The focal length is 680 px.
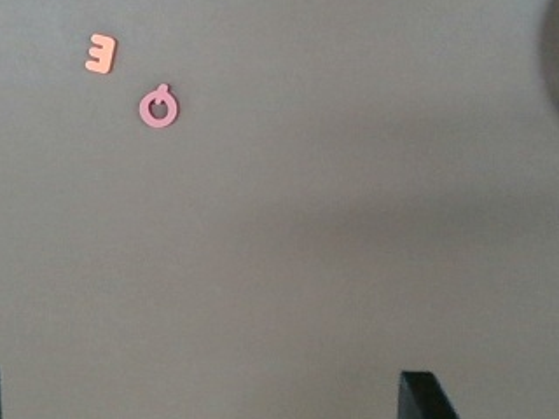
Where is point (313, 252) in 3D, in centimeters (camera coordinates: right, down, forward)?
(3.0, 3.8, 63.1)

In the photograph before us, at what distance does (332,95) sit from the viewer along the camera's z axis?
23.53 inches

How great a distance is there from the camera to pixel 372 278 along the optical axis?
0.639m

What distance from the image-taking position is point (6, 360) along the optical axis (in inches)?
25.20

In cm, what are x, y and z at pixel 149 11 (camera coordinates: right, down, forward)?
(-11.3, -17.3, 57.2)

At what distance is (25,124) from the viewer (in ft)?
1.932

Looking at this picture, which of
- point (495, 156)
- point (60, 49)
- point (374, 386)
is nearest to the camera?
point (60, 49)

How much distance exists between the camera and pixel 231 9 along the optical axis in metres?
0.576

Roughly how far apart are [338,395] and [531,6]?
398mm

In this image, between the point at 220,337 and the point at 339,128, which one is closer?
the point at 339,128

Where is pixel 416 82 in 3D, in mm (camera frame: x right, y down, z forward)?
(121, -113, 599)

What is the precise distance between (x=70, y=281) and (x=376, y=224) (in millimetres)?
286

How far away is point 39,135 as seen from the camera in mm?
592

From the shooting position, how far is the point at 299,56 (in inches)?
23.16

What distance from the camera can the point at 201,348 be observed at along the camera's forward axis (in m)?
0.647

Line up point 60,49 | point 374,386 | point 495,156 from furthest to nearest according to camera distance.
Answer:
point 374,386 > point 495,156 > point 60,49

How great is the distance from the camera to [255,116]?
59.8 cm

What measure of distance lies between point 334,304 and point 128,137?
9.63 inches

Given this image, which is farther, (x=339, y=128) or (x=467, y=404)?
(x=467, y=404)

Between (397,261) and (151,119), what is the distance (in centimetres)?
25.9

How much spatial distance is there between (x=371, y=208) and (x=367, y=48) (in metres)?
0.145

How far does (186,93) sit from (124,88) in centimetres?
5.4

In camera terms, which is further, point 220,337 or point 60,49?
point 220,337
